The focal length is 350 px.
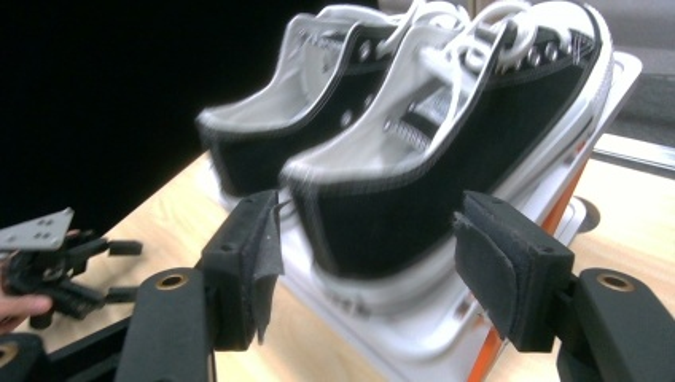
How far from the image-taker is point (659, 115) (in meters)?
1.180

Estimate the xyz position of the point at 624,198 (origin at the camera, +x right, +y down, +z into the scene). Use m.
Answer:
(0.301, 0.008, 0.358)

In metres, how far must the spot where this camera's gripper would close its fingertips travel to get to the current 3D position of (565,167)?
0.150

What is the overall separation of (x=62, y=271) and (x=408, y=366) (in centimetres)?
39.7

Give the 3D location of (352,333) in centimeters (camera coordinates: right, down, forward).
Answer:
(1.6, 14.1, 34.0)

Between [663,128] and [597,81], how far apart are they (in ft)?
4.434

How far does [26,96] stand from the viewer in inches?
23.72

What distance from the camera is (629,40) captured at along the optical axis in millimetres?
1415

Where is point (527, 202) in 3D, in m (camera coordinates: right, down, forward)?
(0.108, 0.007, 0.195)

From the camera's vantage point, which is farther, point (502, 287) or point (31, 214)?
point (31, 214)

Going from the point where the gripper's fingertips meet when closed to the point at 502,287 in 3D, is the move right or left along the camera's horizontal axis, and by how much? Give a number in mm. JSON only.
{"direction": "right", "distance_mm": 29}

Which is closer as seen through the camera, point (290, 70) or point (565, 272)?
point (565, 272)

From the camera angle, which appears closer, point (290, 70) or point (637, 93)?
point (290, 70)

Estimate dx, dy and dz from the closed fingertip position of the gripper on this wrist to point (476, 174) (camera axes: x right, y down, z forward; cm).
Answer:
(6.4, -1.5, 6.8)

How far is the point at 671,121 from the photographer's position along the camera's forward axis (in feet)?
3.786

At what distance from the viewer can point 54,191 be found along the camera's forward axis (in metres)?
0.678

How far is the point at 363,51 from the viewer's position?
20.0 centimetres

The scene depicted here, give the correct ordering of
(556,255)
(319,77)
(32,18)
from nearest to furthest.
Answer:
(556,255)
(319,77)
(32,18)

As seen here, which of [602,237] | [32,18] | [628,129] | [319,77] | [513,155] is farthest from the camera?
[628,129]

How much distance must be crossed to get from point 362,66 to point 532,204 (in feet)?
0.409

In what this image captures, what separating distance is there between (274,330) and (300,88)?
259mm

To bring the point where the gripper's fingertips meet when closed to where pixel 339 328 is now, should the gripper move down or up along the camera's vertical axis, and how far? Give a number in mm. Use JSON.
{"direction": "down", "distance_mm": 132}

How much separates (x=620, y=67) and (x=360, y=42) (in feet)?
0.599

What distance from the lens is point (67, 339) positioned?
437 mm

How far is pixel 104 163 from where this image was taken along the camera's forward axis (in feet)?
2.419

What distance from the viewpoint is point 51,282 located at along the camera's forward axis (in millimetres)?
387

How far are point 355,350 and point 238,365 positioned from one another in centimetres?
12.5
